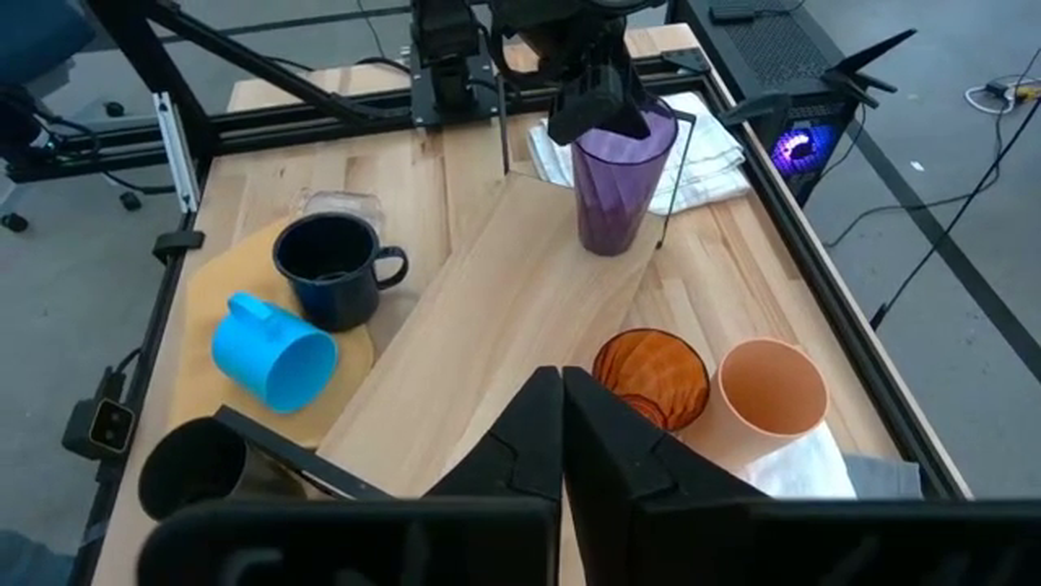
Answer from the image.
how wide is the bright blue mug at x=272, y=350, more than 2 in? Yep.
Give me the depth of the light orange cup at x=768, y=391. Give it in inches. 16.3 in.
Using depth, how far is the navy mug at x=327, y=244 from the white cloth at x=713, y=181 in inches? 18.4 in.
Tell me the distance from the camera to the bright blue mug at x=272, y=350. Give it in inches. 18.4 in.
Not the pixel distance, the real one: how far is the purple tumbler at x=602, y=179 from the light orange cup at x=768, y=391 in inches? 8.6 in.
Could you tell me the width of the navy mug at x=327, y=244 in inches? 4.7 in.
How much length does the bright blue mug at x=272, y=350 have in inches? 4.5 in.
